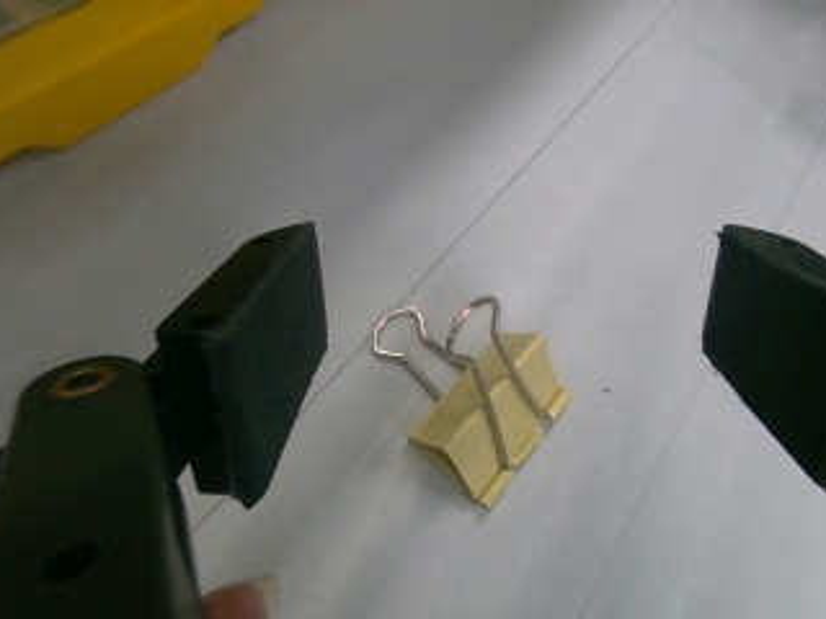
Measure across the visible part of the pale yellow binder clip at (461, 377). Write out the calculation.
Actual size ≈ 5.7 cm
Edge pixels: (391, 313), (536, 444)
Apparent size = √((536 - 391)² + (444 - 313)²) = 195 px
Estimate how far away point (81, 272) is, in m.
0.145
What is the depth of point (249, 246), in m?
0.096
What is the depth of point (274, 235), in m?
0.100
